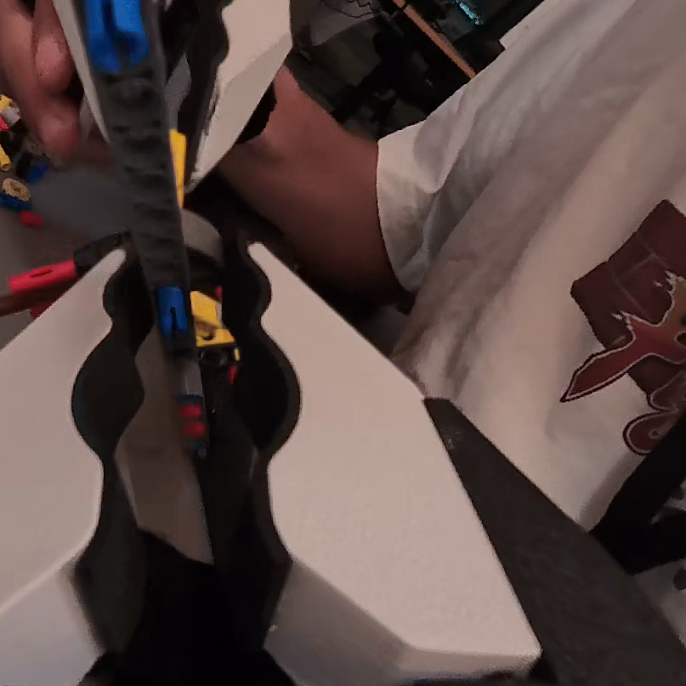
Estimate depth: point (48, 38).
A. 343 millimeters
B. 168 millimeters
B.
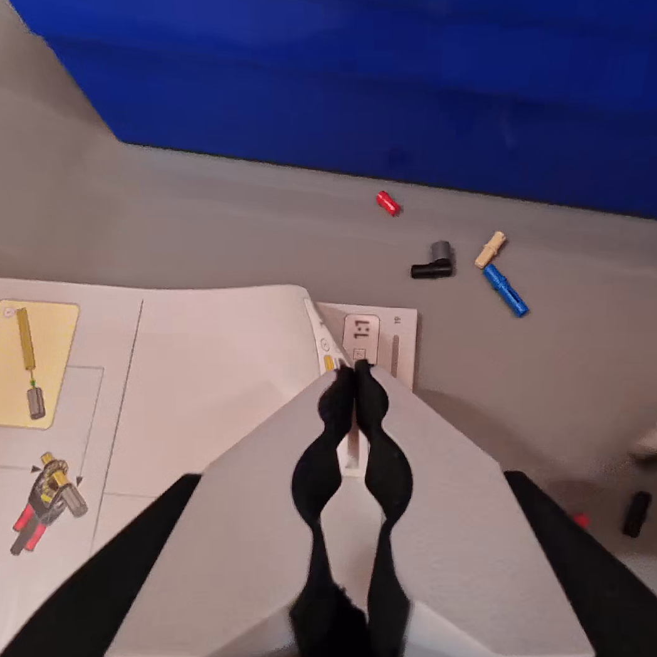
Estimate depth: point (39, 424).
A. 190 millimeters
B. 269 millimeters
A.
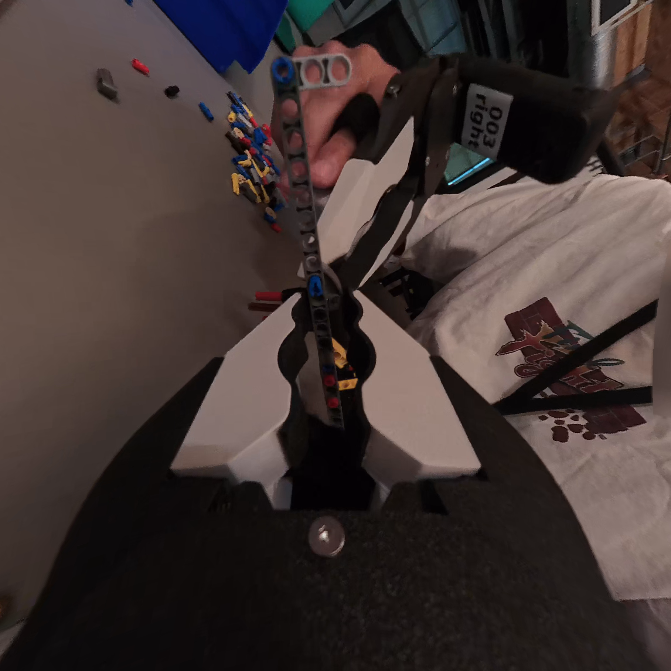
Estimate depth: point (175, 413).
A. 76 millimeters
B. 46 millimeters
A.
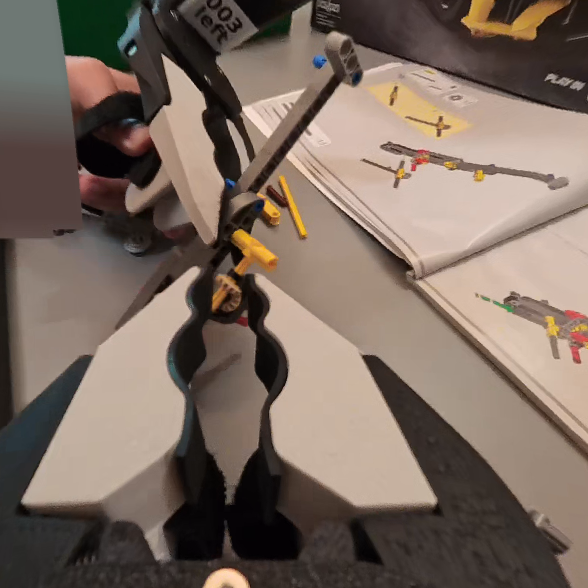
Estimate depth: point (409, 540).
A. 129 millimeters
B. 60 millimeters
B.
